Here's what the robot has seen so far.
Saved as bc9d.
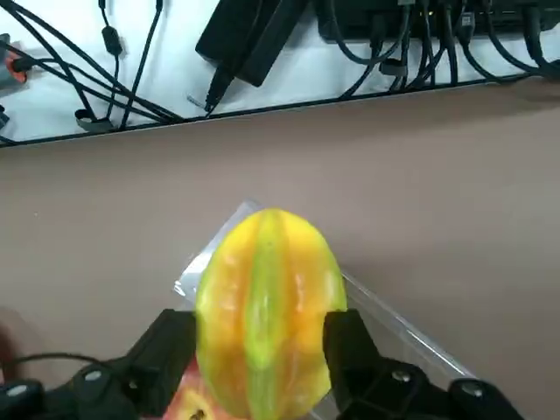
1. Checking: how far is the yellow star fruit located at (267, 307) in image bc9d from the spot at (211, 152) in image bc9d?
Roughly 10.6 in.
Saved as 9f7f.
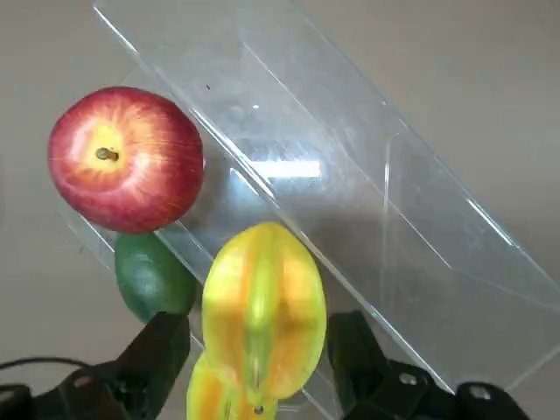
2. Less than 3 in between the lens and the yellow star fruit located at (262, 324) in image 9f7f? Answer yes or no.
No.
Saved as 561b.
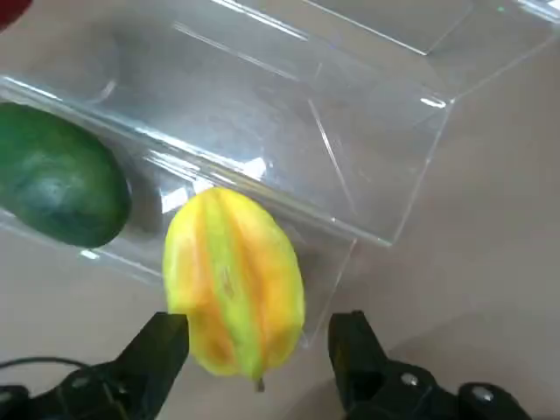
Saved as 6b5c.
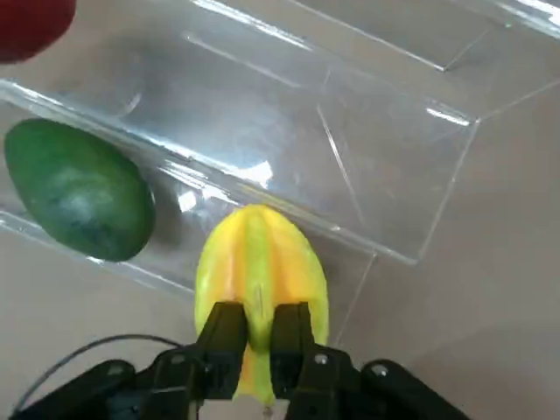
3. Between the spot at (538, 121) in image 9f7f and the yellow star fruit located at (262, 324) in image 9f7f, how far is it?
Roughly 12.0 in.
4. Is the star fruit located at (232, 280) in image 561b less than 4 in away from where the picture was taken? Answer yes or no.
No.
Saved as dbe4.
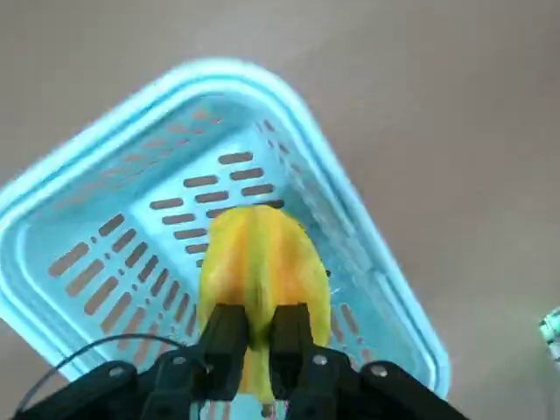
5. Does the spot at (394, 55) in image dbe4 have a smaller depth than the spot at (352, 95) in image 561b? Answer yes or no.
No.
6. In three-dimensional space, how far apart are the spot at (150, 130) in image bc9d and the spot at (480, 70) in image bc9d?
Roughly 14.4 in.
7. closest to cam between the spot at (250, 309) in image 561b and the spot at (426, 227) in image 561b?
The spot at (250, 309) in image 561b.
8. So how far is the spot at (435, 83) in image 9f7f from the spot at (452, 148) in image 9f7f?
Roughly 2.4 in.
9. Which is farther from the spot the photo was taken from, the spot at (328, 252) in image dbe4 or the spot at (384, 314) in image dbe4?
The spot at (328, 252) in image dbe4.
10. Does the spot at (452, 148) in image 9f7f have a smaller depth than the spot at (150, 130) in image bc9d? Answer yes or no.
Yes.
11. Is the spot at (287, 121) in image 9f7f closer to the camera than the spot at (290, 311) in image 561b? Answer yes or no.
No.
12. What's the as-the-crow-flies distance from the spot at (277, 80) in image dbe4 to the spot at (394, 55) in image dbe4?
Roughly 9.1 in.
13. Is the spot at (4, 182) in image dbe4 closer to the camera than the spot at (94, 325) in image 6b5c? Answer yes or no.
No.
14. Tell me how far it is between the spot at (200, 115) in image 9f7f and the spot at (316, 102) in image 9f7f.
Roughly 4.3 in.
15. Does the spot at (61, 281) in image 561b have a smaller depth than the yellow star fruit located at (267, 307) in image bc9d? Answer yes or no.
No.
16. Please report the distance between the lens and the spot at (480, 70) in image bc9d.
Roughly 13.9 in.
